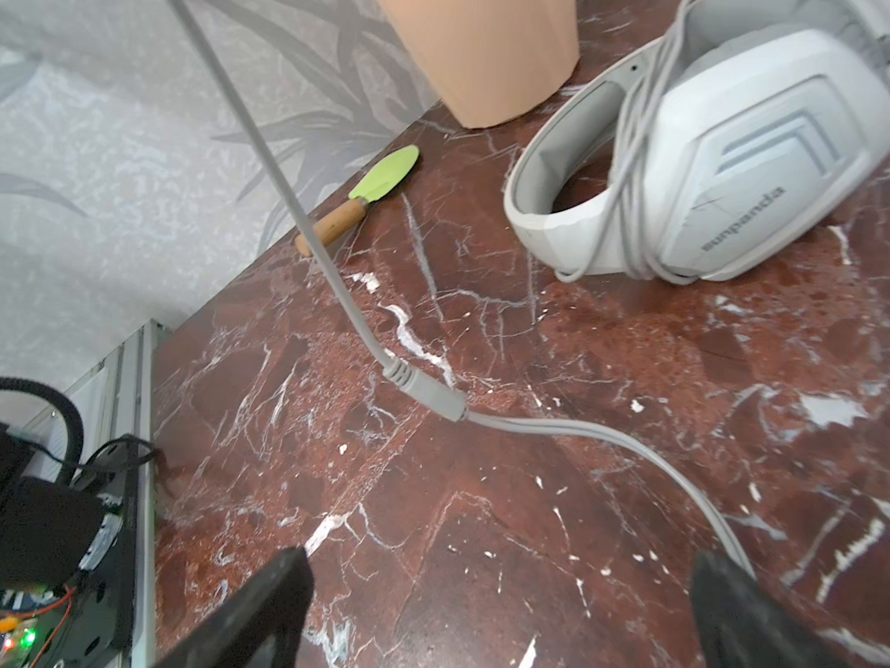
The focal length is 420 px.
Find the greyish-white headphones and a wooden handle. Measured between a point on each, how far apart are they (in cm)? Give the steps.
Greyish-white headphones: at (748, 114), depth ≈ 16.6 cm
Wooden handle: at (346, 214), depth ≈ 44.2 cm
Gap across the image ≈ 25.8 cm
Depth gap = 44.2 - 16.6 = 27.6 cm
Distance = sqrt(gap across the image^2 + depth gap^2) = sqrt(25.8^2 + 27.6^2) = 37.8 cm
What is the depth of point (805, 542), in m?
0.16
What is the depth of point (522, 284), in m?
0.30
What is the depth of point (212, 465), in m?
0.33
